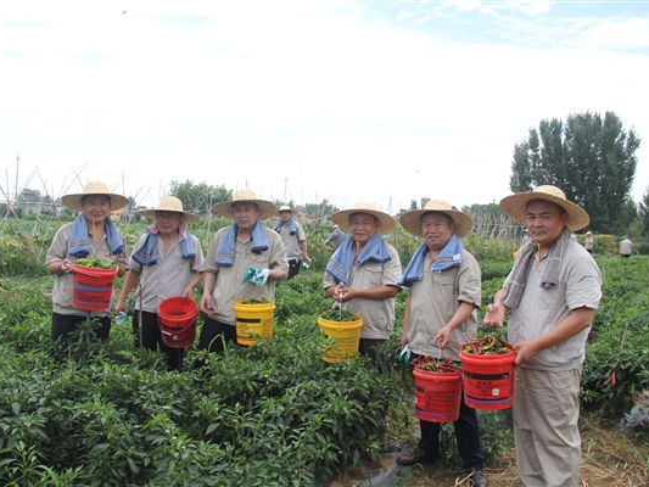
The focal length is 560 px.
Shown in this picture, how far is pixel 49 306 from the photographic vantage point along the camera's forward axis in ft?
22.8

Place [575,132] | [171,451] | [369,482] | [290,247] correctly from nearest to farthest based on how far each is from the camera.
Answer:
[171,451], [369,482], [290,247], [575,132]

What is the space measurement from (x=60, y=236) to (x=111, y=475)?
2.24 meters

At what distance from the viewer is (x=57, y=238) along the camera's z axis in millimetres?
4341

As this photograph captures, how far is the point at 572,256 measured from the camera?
2.91 meters

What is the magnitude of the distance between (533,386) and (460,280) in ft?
2.55

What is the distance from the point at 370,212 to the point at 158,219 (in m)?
1.70

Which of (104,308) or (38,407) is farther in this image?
(104,308)

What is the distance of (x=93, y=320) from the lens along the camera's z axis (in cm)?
406

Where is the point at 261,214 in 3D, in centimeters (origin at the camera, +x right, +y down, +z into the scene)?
(-55, -25, 482)

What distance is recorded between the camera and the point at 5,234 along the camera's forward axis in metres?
12.2

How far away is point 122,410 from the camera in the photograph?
10.2ft

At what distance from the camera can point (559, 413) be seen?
2.95m

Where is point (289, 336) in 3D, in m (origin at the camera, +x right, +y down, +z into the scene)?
(-0.31, 0.82, 4.88)

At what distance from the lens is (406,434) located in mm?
4080

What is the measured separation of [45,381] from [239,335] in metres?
1.39

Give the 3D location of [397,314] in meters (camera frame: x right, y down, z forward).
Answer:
(0.96, 0.93, 7.27)

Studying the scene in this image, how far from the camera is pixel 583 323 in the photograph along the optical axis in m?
2.82

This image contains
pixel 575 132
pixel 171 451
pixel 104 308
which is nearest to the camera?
pixel 171 451

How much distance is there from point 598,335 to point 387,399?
3.89 m

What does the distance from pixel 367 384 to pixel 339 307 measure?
2.36ft

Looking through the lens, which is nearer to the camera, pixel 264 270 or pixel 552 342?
pixel 552 342

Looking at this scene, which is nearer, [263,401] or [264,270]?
[263,401]
